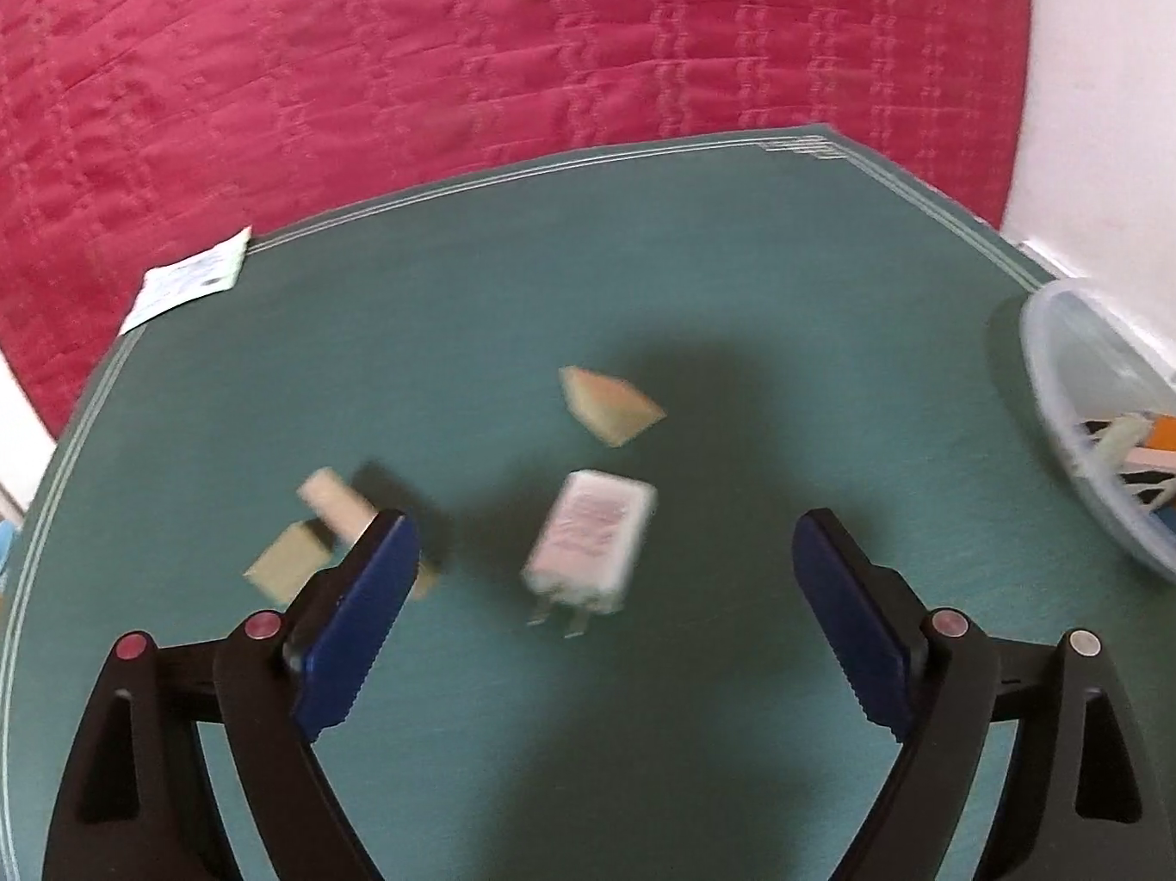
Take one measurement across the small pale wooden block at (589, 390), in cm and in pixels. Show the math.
Real span ≈ 4.3 cm
Edges: (562, 368), (640, 432)
Apparent span = sqrt((640 - 562)^2 + (432 - 368)^2) = 101 px
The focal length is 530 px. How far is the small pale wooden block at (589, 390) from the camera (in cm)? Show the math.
Distance = focal length * real span / apparent span = 530 * 4.3 / 101 = 22.6 cm
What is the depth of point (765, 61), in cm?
51.4
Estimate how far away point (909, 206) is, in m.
0.377
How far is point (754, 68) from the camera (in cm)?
51.8
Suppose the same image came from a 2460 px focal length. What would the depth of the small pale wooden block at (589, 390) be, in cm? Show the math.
Distance = focal length * real span / apparent span = 2460 * 4.3 / 101 = 104.7 cm
